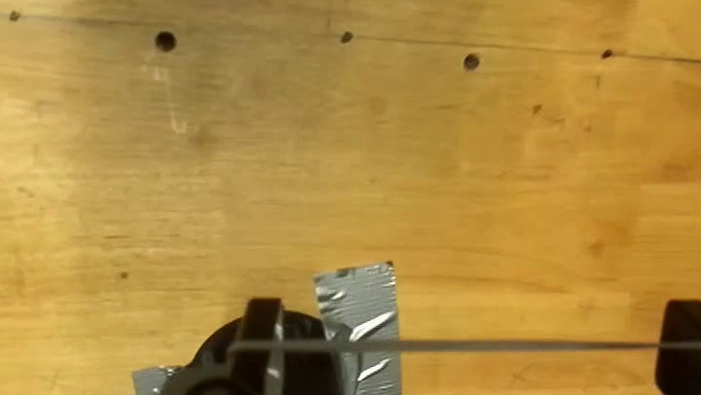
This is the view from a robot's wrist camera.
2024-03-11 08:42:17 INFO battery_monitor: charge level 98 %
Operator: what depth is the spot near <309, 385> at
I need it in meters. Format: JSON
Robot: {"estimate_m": 0.403}
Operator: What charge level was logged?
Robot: The logged charge level was 98 %.
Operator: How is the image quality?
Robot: The image is somewhat soft and low in resolution, with warm, uneven lighting.
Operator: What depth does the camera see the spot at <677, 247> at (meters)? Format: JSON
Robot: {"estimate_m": 0.459}
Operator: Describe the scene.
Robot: A camera looks down on a wooden surface with a few dark holes and a thin line near the top. At the bottom are dark parts, a thin grey band stretching across to the right, and strips of silver tape next to a round black object.
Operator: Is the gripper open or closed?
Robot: It looks open.
